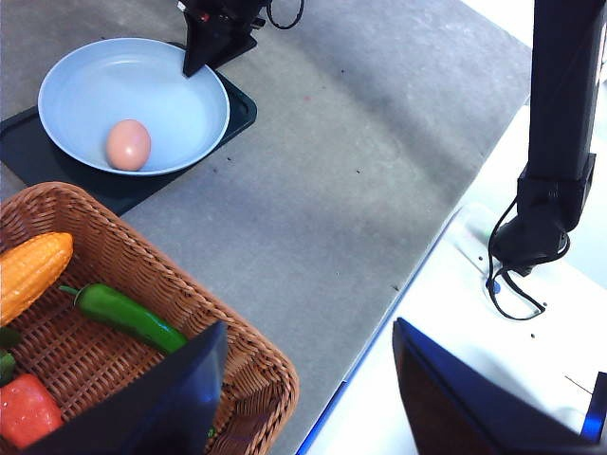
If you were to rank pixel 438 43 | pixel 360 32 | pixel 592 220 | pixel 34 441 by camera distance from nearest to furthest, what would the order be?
pixel 34 441
pixel 592 220
pixel 360 32
pixel 438 43

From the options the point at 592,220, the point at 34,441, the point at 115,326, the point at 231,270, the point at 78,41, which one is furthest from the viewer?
the point at 592,220

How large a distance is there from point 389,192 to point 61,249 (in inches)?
14.88

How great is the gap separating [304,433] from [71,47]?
53.9 centimetres

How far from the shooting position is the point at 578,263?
588 mm

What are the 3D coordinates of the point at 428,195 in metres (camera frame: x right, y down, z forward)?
(0.153, -0.042, 0.585)

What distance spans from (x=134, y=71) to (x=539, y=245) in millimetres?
530

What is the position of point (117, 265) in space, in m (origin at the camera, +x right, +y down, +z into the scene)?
(-0.182, 0.036, 0.396)

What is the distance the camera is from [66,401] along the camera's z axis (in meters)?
0.348

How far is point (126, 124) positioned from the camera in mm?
467

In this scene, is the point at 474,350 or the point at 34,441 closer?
the point at 34,441

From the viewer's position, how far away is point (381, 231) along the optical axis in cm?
53.3

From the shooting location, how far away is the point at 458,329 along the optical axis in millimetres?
489

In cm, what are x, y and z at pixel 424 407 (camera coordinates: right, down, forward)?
(2.5, 4.1, 9.8)

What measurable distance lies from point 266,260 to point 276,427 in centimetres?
18.2

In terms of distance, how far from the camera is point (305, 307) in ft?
1.497

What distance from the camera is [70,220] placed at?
39.5cm

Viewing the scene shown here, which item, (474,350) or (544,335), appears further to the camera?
(544,335)

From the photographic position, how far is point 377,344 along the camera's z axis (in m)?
0.456

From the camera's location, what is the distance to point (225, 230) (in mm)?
477

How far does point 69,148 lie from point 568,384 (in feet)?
1.984

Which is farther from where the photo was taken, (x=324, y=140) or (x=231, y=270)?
(x=324, y=140)

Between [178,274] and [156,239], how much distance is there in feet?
0.305
